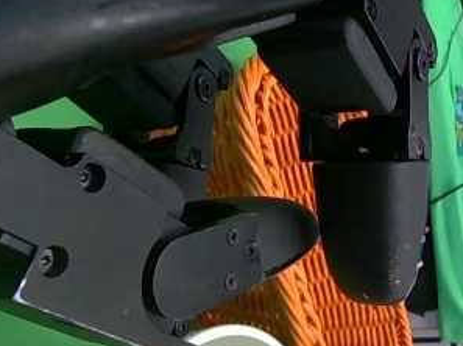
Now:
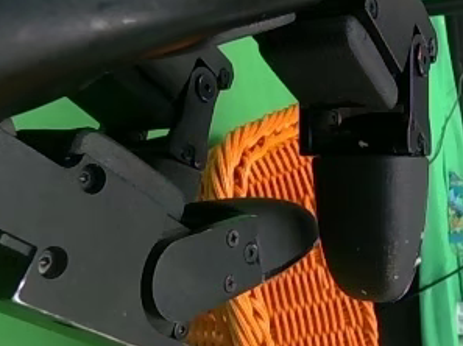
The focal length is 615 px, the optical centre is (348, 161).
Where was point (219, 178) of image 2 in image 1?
[241, 103]
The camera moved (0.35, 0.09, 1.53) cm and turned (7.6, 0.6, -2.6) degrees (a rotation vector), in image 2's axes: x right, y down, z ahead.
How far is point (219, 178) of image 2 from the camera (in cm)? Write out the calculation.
Same point in image 1: (241, 103)
Lens distortion: small
Corrected for the turn = (241, 103) rotated by (-7.6, -0.6, 2.6) degrees = (236, 180)
Shift in x = 236 - 219 = 17 px
Pixels from centre = 236 - 348 = -112 px
Depth = (focal length * move right - pixels from centre * move ahead) / shift = (615 * 0.35 - (-112) * 1.53) / 17 = (215.25 - (-171.36)) / 17 = 386.61 / 17 = 22.7 cm
